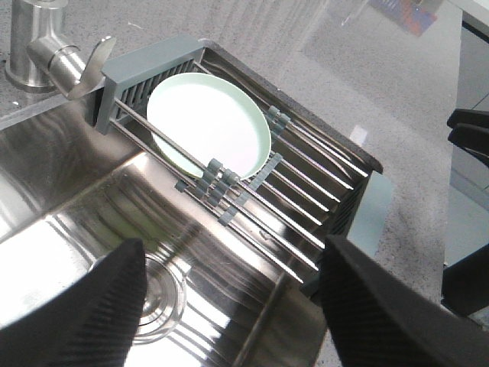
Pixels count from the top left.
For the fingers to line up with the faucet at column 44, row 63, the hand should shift 17 centimeters left.
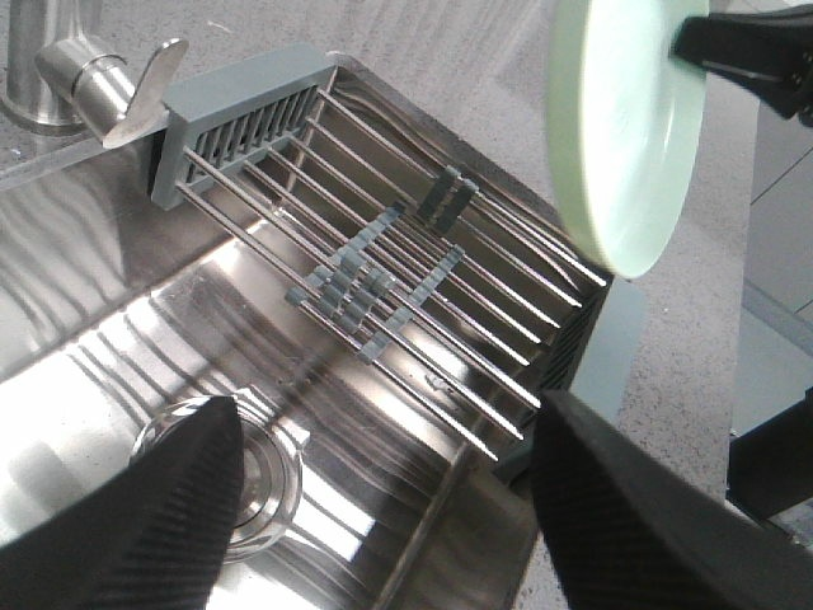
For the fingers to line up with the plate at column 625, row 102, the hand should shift 13 centimeters right.
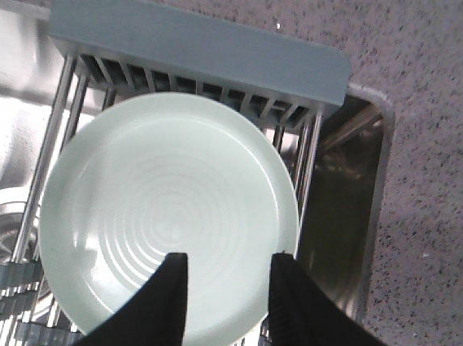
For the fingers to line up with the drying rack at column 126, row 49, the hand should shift 6 centimeters left.
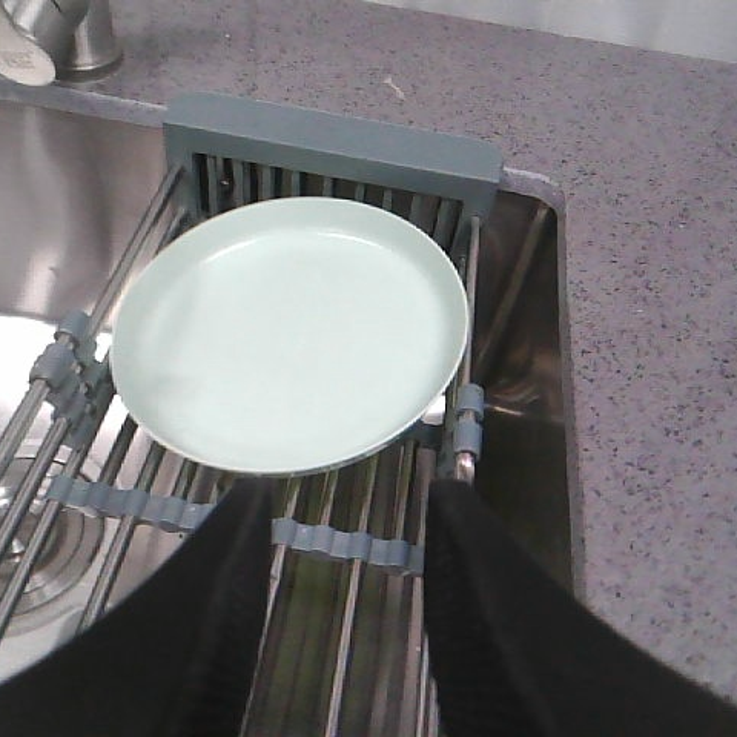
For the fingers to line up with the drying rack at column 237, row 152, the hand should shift 6 centimeters left.
